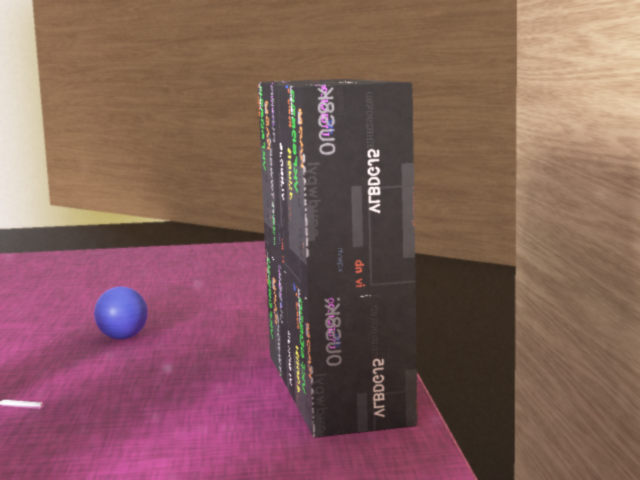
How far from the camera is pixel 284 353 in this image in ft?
1.961

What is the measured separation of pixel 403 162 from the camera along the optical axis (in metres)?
0.501

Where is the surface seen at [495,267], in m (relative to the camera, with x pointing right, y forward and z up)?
(0.676, 3.653, -0.106)

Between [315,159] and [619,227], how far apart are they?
1.349 ft

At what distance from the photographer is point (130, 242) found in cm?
442.8

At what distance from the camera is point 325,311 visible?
50.7 cm

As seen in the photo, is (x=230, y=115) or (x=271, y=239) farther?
(x=230, y=115)

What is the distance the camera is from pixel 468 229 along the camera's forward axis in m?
3.780

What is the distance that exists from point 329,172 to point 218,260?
51.7 cm

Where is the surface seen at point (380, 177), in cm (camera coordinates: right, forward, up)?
(3.2, 50.0, 3.3)

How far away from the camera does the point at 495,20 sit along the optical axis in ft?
11.648

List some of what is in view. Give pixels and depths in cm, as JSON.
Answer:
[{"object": "ball", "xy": [120, 313], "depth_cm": 69.9}]

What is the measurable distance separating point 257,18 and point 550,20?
3.517m

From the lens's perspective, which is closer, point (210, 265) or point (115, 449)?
point (115, 449)

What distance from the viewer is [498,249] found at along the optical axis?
12.151ft

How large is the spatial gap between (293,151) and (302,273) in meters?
0.066

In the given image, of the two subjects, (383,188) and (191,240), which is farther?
(191,240)

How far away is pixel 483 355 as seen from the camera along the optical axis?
2591 mm
